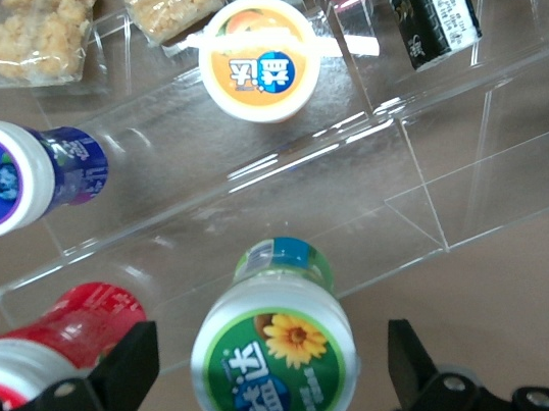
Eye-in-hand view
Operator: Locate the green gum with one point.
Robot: x=276, y=356
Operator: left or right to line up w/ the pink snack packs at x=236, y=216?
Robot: no pink snack packs in this image
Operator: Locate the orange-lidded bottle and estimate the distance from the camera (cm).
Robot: x=258, y=58, 17 centimetres
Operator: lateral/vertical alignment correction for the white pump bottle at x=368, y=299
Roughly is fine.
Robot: not in this picture
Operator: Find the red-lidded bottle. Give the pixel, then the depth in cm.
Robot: x=62, y=337, 15 centimetres
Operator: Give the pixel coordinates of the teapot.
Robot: no teapot in this image
